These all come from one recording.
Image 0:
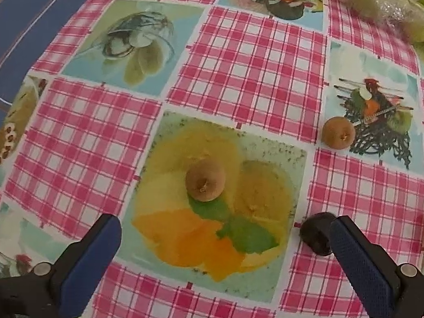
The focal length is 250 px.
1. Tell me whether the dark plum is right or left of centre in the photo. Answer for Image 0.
right
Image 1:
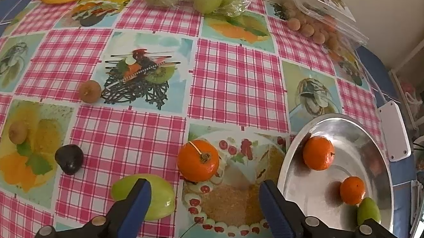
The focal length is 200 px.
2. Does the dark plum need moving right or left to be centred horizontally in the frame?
right
